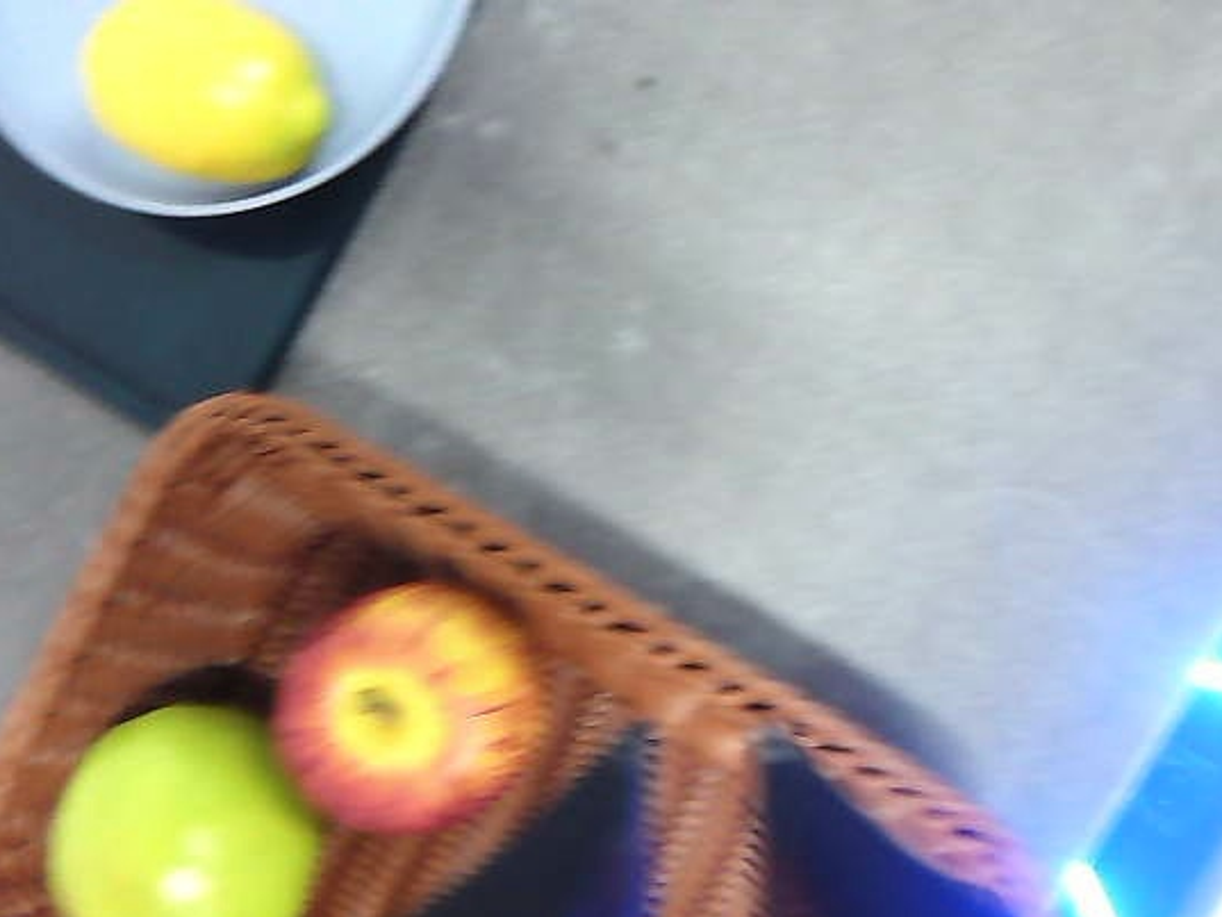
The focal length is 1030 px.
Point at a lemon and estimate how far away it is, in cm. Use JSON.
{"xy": [201, 85], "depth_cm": 31.9}
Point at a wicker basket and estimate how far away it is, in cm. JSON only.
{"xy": [258, 517], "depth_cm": 34.4}
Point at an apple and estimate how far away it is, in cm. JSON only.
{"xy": [180, 836], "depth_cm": 29.6}
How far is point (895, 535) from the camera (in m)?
0.344
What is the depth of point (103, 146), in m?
0.365
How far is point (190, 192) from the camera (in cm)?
35.6
